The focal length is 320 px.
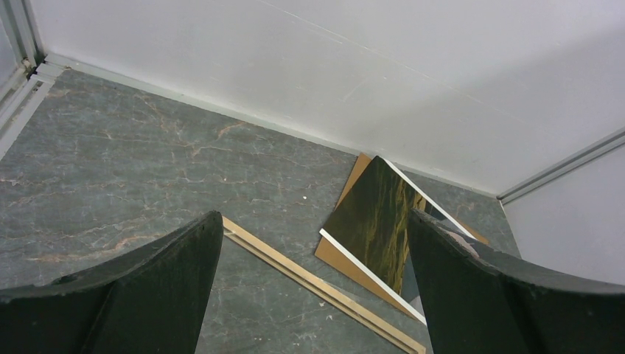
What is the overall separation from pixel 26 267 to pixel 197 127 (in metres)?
0.329

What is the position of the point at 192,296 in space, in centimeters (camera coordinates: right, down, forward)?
(-4.4, 4.2, 11.1)

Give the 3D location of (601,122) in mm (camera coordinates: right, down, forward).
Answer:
(652, -127, 725)

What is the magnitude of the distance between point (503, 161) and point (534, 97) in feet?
0.711

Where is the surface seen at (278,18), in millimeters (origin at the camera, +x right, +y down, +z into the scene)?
(-64, -265, 525)

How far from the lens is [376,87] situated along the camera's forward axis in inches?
25.28

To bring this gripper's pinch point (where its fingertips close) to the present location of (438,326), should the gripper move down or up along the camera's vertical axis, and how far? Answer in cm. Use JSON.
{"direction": "down", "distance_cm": 3.4}

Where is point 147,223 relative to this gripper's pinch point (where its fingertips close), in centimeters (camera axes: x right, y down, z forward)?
(-25.7, 5.1, 33.1)

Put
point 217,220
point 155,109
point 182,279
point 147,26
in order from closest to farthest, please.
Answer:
point 182,279, point 217,220, point 147,26, point 155,109

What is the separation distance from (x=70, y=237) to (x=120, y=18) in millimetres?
356

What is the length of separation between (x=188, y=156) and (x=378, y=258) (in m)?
0.409

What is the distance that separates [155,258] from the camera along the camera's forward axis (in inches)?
3.53

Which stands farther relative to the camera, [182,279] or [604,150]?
[604,150]

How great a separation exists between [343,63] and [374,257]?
378 mm

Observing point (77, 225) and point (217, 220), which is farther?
point (77, 225)

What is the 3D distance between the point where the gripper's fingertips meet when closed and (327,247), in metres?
0.457

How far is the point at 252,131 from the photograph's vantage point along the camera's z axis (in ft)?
2.173

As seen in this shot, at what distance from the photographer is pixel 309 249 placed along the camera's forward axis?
57.9cm

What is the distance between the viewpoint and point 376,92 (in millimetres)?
654

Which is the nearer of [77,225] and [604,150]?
[77,225]

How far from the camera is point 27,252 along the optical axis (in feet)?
1.315

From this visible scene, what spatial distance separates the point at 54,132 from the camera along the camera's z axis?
0.490 meters

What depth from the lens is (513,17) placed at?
525mm

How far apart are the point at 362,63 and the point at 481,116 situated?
31.6cm

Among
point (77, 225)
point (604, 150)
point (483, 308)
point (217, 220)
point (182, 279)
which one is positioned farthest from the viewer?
point (604, 150)

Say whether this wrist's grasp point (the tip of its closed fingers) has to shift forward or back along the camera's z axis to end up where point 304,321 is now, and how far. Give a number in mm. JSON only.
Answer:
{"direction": "forward", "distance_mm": 359}

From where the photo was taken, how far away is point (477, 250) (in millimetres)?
96
